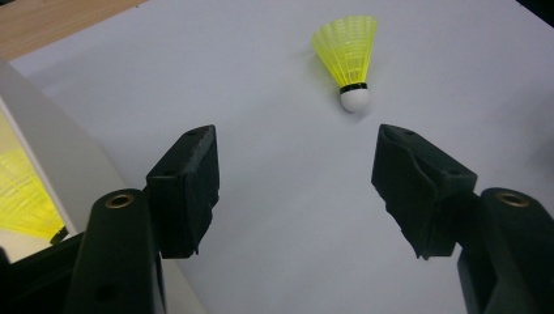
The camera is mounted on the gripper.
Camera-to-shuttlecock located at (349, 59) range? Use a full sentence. As far as I can tell, the shuttlecock located at (349, 59) is 265 millimeters from the camera.
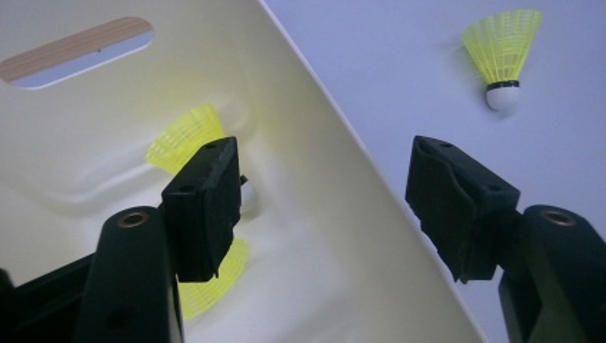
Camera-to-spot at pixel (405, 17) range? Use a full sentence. As far as I can tell, the spot at pixel (405, 17) is 339 millimeters from the camera.
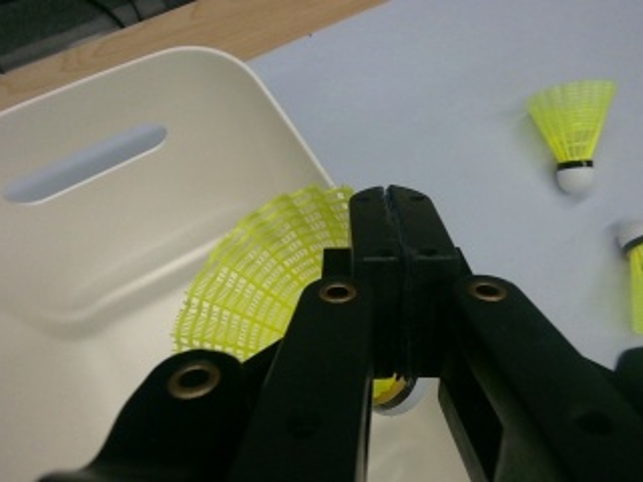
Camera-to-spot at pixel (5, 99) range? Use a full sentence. As far as I can tell, the spot at pixel (5, 99) is 391 millimeters from the camera.
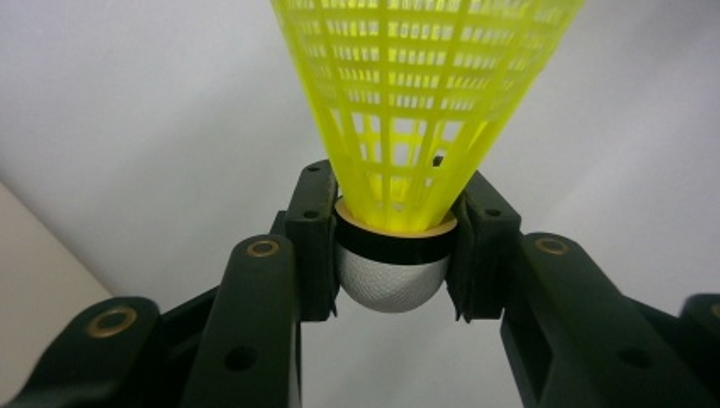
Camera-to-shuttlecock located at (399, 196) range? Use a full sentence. As far as I can tell, the shuttlecock located at (399, 196) is 82 millimeters from the camera.
